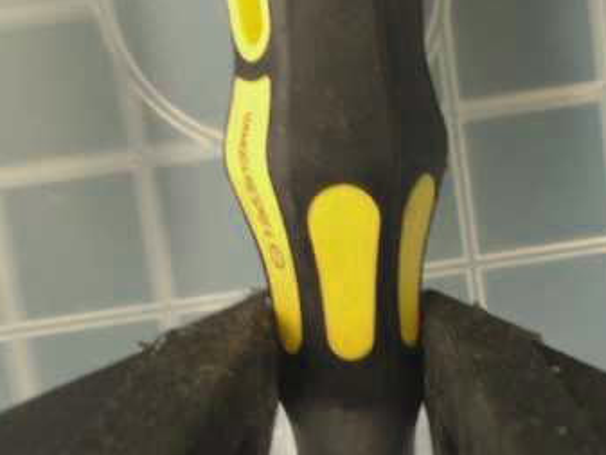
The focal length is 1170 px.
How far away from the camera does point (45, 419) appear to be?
0.101 m

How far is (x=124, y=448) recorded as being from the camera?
0.308ft

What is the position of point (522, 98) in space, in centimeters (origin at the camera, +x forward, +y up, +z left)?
(18.8, 2.1, -3.5)

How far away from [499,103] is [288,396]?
0.072 metres

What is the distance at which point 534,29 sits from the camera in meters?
0.187

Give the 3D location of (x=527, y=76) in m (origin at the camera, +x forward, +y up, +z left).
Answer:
(0.188, 0.024, -0.036)

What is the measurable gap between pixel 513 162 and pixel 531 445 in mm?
104

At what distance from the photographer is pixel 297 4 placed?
0.124 m

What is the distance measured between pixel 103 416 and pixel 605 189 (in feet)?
0.372

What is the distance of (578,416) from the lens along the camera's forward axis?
0.321ft

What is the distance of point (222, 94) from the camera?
19.1 cm

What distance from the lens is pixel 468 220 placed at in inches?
7.56

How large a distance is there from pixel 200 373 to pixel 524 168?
0.092 metres

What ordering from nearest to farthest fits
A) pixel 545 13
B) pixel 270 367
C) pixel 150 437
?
pixel 150 437 → pixel 270 367 → pixel 545 13

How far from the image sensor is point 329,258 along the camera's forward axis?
5.05 inches

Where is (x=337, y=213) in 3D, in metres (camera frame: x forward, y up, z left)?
(0.127, 0.002, -0.004)

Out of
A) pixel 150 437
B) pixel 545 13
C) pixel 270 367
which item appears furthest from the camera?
pixel 545 13

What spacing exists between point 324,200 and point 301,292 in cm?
1.1

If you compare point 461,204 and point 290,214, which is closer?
point 290,214

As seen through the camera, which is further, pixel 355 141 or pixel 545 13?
pixel 545 13

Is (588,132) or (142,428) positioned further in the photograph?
(588,132)

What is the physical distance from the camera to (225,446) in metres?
0.114
